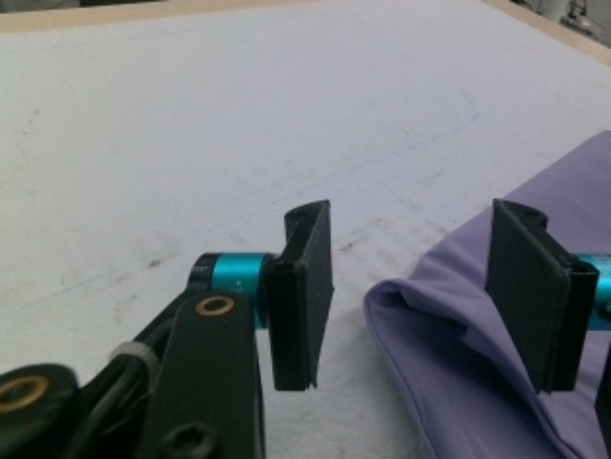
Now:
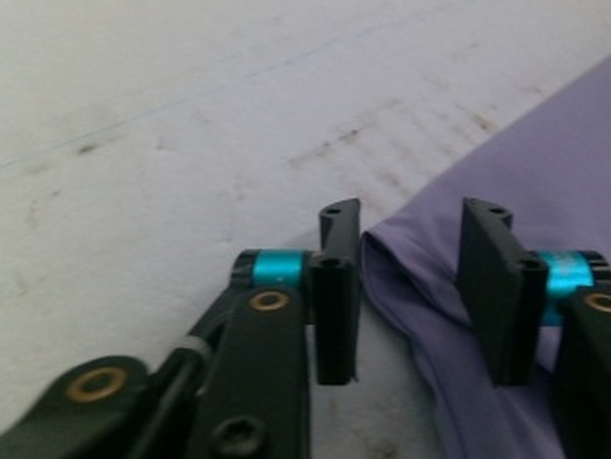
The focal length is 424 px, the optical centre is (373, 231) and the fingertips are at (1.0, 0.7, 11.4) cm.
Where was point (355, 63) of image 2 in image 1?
[348, 191]
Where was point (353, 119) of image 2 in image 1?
[349, 235]
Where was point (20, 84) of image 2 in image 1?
[105, 216]
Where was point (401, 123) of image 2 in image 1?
[385, 236]
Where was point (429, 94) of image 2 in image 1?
[405, 213]
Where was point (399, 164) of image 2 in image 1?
[385, 268]
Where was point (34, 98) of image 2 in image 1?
[115, 226]
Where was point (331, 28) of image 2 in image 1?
[330, 165]
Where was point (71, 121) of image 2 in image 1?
[142, 243]
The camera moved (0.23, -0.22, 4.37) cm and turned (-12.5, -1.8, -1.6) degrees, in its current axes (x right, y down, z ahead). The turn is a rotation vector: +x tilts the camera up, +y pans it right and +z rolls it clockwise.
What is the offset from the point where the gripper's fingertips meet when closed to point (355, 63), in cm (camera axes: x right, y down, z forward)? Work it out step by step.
Same point in image 1: (348, 191)
Lens distortion: small
Corrected for the turn = (348, 191) rotated by (12.5, 1.8, 1.6) degrees = (363, 94)
Disparity in y = 94 − 63 = 31 px
Pixels from centre = 94 − 231 = -137 px
Depth = (focal length × move down − pixels from centre × move ahead) / disparity = (424 × (-0.22) − (-137) × 4.37) / 31 = (-93.28 − (-598.69)) / 31 = 505.41 / 31 = 16.3 cm
Right of the camera = (x − centre x) × depth / focal length = (355 − 373) × 16.3 / 424 = -0.7 cm
Down from the camera = (y − centre y) × depth / focal length = (63 − 231) × 16.3 / 424 = -6.5 cm
From the fingertips = (right, down, depth) − fingertips = (-0.7, -6.5, 16.3) − (1.0, 0.7, 11.4) = (-1.7, -7.2, 4.9) cm
Between the fingers? no
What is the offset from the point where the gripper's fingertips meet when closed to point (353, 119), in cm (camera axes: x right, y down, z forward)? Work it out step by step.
Same point in image 1: (349, 235)
Lens distortion: small
Corrected for the turn = (349, 235) rotated by (12.5, 1.8, 1.6) degrees = (363, 141)
Disparity in y = 141 − 119 = 22 px
Pixels from centre = 141 − 231 = -90 px
Depth = (focal length × move down − pixels from centre × move ahead) / disparity = (424 × (-0.22) − (-90) × 4.37) / 22 = (-93.28 − (-393.3)) / 22 = 300.02 / 22 = 13.6 cm
Right of the camera = (x − centre x) × depth / focal length = (353 − 373) × 13.6 / 424 = -0.6 cm
Down from the camera = (y − centre y) × depth / focal length = (119 − 231) × 13.6 / 424 = -3.6 cm
From the fingertips = (right, down, depth) − fingertips = (-0.6, -3.6, 13.6) − (1.0, 0.7, 11.4) = (-1.6, -4.3, 2.2) cm
Between the fingers? no
